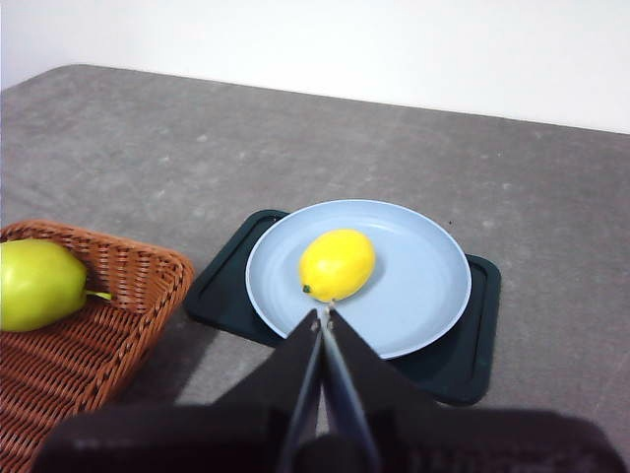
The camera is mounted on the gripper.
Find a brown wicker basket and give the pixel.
(119, 306)

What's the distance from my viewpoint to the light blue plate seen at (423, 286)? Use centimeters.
~40.0 cm.

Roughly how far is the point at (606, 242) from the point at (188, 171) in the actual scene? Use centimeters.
~48.8 cm.

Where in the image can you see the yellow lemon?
(337, 264)

